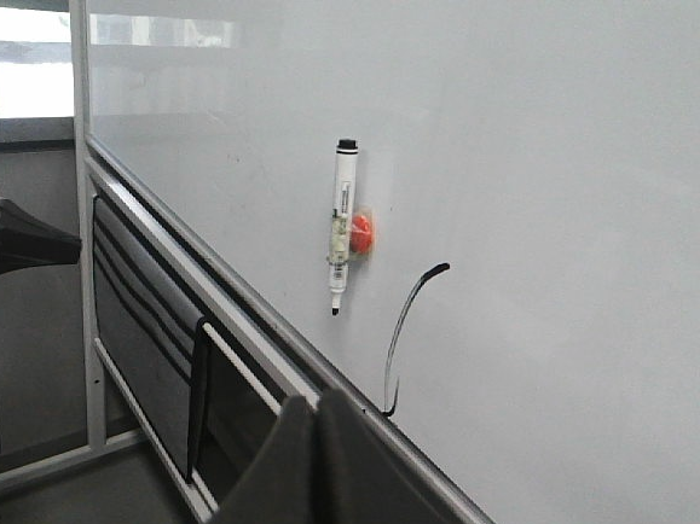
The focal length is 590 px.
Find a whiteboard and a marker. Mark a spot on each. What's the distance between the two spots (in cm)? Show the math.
Whiteboard: pixel (526, 132), depth ≈ 32.1 cm
Marker: pixel (346, 147), depth ≈ 41.9 cm
Difference in the image plane ≈ 9.3 cm
Depth difference = 41.9 - 32.1 = 9.8 cm
Total distance = sqrt(difference in the image plane^2 + depth difference^2) = sqrt(9.3^2 + 9.8^2) = 13.5 cm
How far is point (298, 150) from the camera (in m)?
0.49
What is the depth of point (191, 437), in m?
0.82
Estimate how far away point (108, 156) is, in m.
0.88
